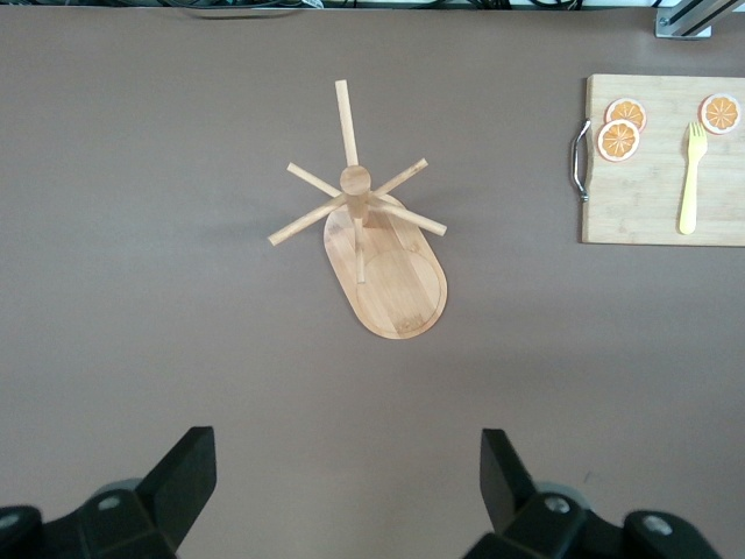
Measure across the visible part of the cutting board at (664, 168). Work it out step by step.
Physical size ≈ 23.5 cm
Edge pixels: (663, 243), (666, 77)
Apparent size = √((666 − 663)² + (243 − 77)²) = 166 px
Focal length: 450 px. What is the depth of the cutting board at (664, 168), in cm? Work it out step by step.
Depth = focal length × physical size ÷ apparent size = 450 × 23.5 ÷ 166 = 63.7 cm
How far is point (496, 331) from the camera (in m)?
0.66
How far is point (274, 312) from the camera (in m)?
0.65
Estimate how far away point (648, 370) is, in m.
0.67
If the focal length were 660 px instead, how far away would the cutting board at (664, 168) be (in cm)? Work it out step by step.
Depth = focal length × physical size ÷ apparent size = 660 × 23.5 ÷ 166 = 93.4 cm
